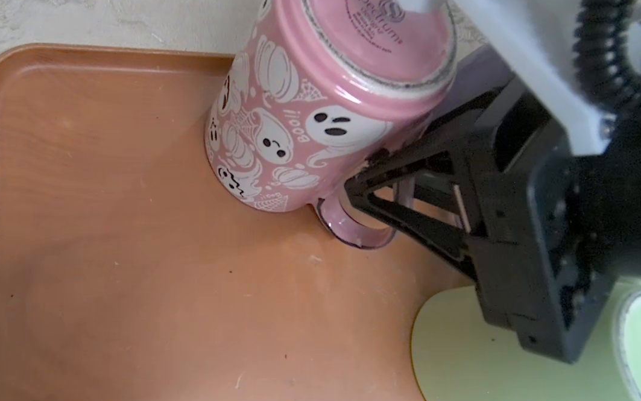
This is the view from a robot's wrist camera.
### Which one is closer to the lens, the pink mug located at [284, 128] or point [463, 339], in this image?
the pink mug located at [284, 128]

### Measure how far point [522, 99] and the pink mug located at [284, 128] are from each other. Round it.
9 cm

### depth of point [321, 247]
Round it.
27 cm

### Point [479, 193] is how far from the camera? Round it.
13 cm

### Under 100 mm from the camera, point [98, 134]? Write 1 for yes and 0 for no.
0

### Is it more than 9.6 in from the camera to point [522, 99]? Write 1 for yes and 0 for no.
0

